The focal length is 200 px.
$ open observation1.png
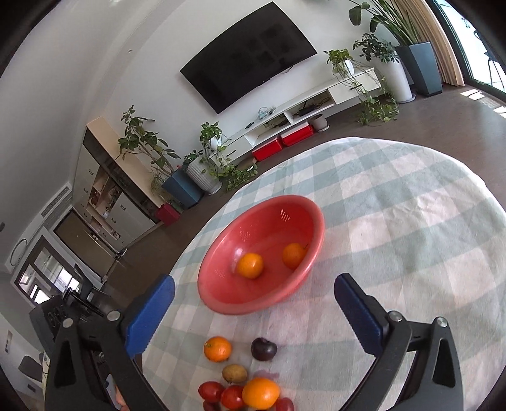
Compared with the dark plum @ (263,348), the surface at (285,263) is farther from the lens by 0.064 m.
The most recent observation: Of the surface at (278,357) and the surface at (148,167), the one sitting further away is the surface at (148,167).
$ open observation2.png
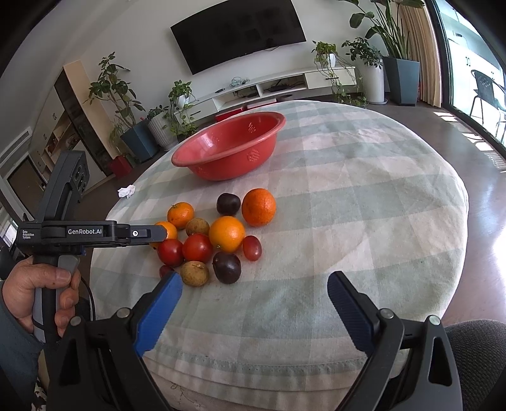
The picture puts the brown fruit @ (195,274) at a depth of 0.171 m.
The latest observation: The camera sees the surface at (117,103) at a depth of 1.870 m.
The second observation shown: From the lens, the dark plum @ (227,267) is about 0.164 m away.
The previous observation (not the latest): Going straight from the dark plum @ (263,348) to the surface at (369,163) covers 0.346 m.
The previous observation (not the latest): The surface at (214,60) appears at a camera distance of 1.572 m.
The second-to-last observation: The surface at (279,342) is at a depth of 0.190 m.
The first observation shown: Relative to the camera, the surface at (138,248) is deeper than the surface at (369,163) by 3.107 m.
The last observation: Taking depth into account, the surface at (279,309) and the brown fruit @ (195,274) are 0.083 m apart.
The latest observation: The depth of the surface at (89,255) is 1.401 m.
